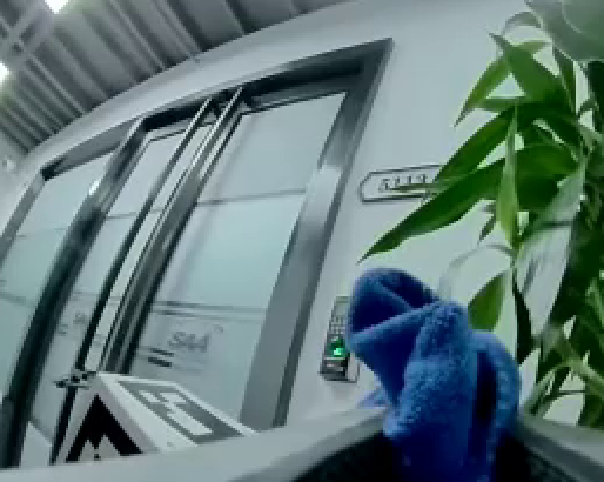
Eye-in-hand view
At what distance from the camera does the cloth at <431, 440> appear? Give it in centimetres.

7.6 cm

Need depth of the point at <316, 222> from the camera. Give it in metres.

1.028 m

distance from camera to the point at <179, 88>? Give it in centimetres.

248.5 cm

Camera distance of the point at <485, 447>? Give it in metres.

0.075 m

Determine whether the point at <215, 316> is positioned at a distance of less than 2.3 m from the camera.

yes

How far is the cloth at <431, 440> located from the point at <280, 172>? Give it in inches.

52.3 in

